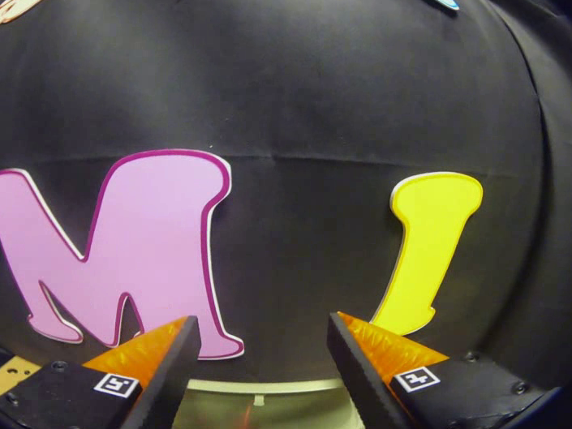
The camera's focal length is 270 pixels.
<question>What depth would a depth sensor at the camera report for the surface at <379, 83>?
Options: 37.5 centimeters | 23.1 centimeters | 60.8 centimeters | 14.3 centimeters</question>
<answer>23.1 centimeters</answer>
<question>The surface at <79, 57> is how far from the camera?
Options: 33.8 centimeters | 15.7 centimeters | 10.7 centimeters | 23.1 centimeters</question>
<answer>15.7 centimeters</answer>
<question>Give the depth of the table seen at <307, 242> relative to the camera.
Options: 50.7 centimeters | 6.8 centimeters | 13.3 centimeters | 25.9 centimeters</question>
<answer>25.9 centimeters</answer>
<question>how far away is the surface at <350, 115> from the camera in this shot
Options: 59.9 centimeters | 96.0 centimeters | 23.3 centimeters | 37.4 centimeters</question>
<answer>23.3 centimeters</answer>
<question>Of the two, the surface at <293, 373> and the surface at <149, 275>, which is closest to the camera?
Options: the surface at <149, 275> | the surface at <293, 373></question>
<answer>the surface at <149, 275></answer>
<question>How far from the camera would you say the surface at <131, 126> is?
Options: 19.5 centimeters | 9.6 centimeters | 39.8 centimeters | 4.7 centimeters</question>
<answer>19.5 centimeters</answer>
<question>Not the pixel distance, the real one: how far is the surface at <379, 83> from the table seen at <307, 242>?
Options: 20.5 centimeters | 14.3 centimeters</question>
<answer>20.5 centimeters</answer>
